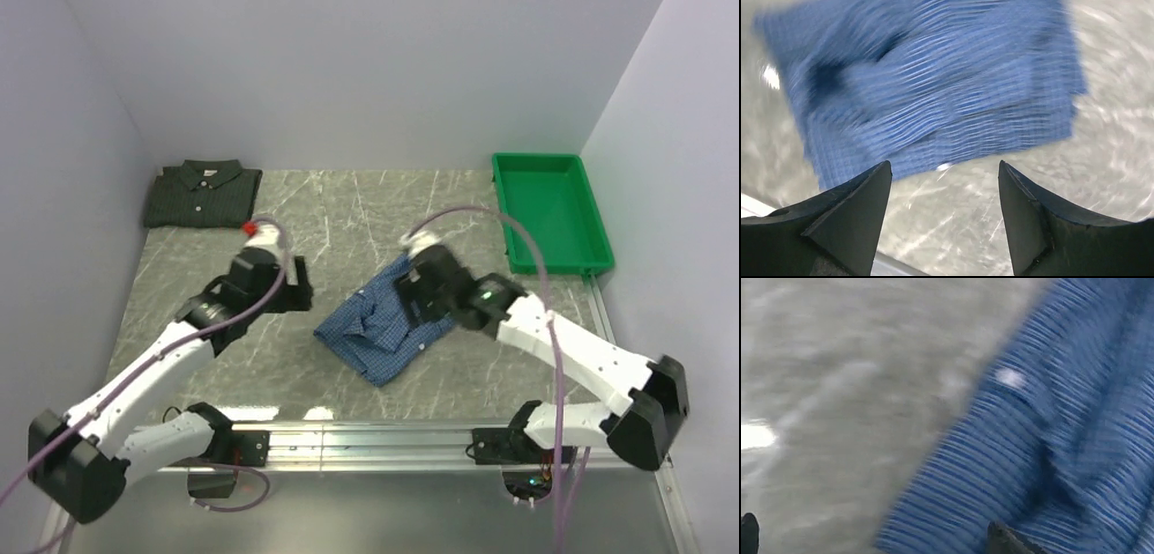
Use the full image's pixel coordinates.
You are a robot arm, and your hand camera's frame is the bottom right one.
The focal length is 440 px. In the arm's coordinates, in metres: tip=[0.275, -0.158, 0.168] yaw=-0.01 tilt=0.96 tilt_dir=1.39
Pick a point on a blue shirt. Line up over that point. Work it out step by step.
Blue shirt: at (1090, 453)
Where the gripper would land: (826, 516)
Offset right in the picture ~ 0.171 m
Offset up in the picture ~ 0.045 m
Picture right, in the arm's axes = (cos(yaw), sin(yaw)) = (cos(-0.01), sin(-0.01)) = (1.000, -0.010)
Picture up, in the arm's axes = (-sin(yaw), cos(yaw)) = (0.010, 1.000)
Move = offset right * picture right + offset up * picture up = 0.171 * (1.000, -0.010) + 0.045 * (0.010, 1.000) = (0.171, 0.043) m
Goal = tip + move = (0.275, -0.158) + (0.171, 0.043) = (0.446, -0.115) m
Length of the move = sqrt(0.171**2 + 0.043**2) = 0.176 m
Lined up to begin with (within 0.02 m)? 0.176 >= 0.02, so no
